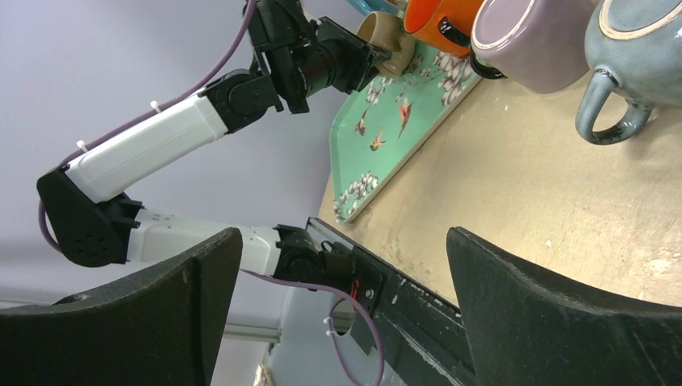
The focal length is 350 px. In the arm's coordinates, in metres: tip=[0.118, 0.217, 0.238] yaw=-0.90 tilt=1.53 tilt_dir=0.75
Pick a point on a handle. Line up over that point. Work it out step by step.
Handle: pixel (602, 84)
Where the gripper would land: (635, 307)
Error right in the picture ~ 0.068 m (measured parallel to the ground, though from here the point appears left of the landing spot)
Error up in the picture ~ 0.118 m
Picture right, in the arm's axes = (cos(yaw), sin(yaw)) = (cos(-0.90), sin(-0.90)) = (0.622, -0.783)
Picture up, in the arm's axes = (-sin(yaw), cos(yaw)) = (0.783, 0.622)
Move = error right * picture right + error up * picture up = 0.068 * (0.622, -0.783) + 0.118 * (0.783, 0.622) = (0.135, 0.020) m
New position = tip + move = (0.118, 0.217) + (0.135, 0.020) = (0.253, 0.237) m
Length of the move = sqrt(0.135**2 + 0.020**2) = 0.136 m
Lined up before the move (within 0.02 m)? 0.136 >= 0.02, so no
